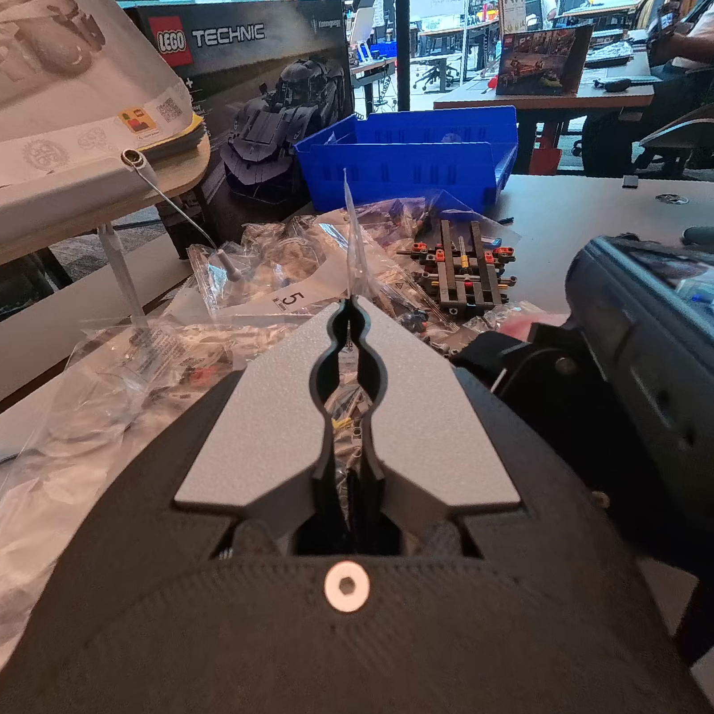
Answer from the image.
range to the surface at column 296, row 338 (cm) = 10.7
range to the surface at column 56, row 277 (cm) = 153.3
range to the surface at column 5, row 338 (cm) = 39.9
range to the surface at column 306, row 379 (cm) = 9.2
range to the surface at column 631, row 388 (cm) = 7.9
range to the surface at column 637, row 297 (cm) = 8.3
